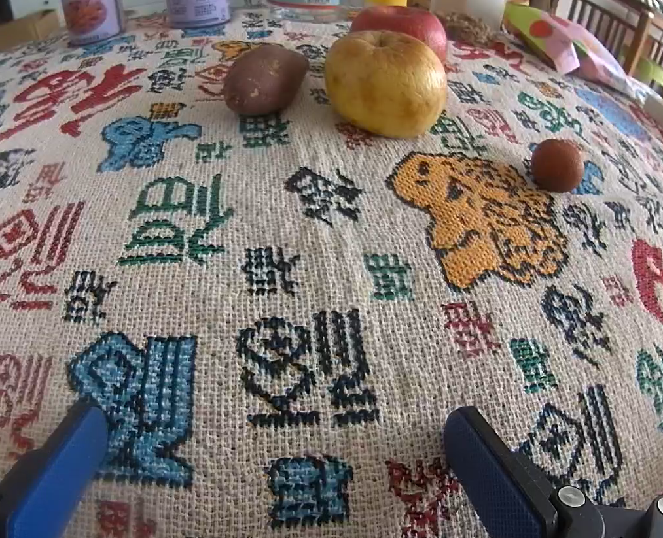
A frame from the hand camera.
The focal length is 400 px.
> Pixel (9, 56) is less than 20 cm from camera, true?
no
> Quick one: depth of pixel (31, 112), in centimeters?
21.4 cm.
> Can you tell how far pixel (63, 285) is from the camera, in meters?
Pixel (63, 285) sits about 0.128 m away.
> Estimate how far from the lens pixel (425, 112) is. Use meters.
Around 0.187 m.
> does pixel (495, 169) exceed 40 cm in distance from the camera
no
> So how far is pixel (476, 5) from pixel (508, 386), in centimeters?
Best guess: 40.8 cm.
